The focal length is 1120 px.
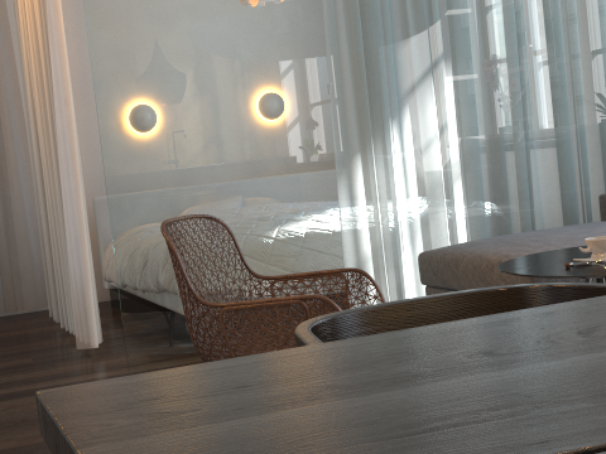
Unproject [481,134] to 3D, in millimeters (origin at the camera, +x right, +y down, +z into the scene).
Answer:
(840, -437, 5287)

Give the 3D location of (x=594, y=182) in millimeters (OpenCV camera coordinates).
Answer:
(1421, -219, 5499)

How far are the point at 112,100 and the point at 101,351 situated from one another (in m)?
1.58

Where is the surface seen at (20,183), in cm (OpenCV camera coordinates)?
(-189, -29, 742)

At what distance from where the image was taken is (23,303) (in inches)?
293

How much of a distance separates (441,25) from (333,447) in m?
4.58

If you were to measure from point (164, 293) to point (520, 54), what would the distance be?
2.05m

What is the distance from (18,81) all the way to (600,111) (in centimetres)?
390

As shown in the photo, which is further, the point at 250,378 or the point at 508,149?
the point at 508,149

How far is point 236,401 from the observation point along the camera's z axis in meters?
0.99

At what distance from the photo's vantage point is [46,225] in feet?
21.7

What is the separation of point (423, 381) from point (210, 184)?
12.8 feet

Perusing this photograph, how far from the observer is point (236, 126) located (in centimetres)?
488

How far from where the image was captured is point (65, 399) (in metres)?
1.08

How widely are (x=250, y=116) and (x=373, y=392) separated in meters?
4.00

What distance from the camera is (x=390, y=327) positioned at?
61.1 inches

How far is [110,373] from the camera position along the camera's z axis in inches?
198

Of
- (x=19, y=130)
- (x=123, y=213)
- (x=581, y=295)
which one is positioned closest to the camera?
(x=581, y=295)

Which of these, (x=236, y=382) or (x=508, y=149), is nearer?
(x=236, y=382)

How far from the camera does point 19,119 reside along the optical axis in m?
7.46

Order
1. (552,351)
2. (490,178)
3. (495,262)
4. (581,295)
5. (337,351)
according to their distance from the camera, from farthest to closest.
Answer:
(490,178), (495,262), (581,295), (337,351), (552,351)

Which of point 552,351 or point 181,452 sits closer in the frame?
point 181,452

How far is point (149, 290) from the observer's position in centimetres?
477
